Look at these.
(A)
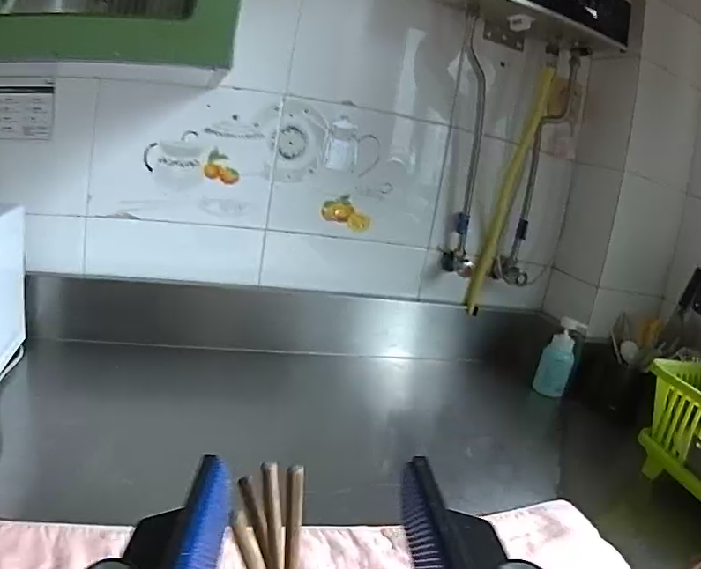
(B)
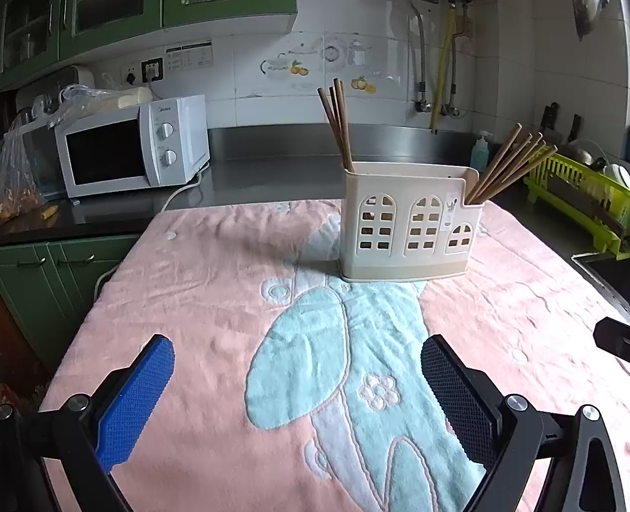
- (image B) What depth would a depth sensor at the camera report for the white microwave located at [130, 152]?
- Around 70.4 cm.
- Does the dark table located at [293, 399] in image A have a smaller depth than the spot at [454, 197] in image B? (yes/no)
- No.
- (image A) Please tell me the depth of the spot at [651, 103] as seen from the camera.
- Around 97.9 cm.
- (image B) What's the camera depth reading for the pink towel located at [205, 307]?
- Around 34.9 cm.
